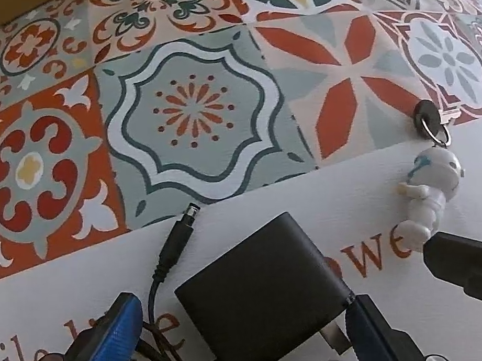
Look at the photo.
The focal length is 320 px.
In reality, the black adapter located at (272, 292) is 52 millimetres wide.
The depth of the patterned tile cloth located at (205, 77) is 156 millimetres.
